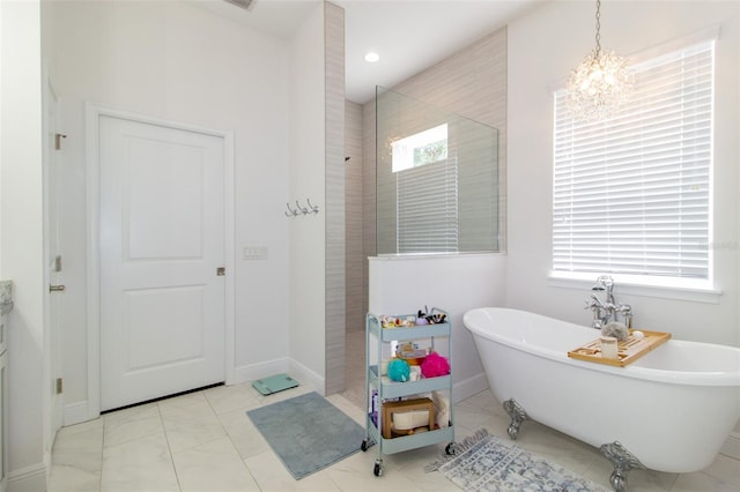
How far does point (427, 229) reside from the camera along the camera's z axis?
8.20ft

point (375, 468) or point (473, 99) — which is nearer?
point (375, 468)

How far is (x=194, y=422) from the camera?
7.11 feet

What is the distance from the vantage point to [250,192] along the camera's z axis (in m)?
2.81

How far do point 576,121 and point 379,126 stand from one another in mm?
1458

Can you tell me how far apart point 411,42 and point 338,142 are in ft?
4.63

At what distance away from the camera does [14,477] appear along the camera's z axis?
4.80 ft

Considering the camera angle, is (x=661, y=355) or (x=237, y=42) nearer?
(x=661, y=355)

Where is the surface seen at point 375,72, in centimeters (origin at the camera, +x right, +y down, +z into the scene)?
(6, -194, 370)

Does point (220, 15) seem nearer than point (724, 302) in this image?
No

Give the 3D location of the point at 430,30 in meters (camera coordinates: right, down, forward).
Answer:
(0.54, -1.92, 2.95)

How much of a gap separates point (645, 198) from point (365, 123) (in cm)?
317

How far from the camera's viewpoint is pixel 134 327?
7.73 ft

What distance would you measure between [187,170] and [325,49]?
141cm

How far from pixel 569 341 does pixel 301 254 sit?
6.90ft

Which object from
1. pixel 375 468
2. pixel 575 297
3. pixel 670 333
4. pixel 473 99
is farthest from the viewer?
pixel 473 99

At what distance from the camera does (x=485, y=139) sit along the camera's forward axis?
2.90 meters

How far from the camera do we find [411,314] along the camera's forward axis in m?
2.21

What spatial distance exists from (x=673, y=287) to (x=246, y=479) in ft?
8.68

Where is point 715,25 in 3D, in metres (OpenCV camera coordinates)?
(1.93, -1.23, 1.85)

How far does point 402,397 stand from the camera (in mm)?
1853

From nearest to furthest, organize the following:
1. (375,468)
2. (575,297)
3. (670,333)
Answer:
(375,468) → (670,333) → (575,297)

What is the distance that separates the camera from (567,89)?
2.24 m
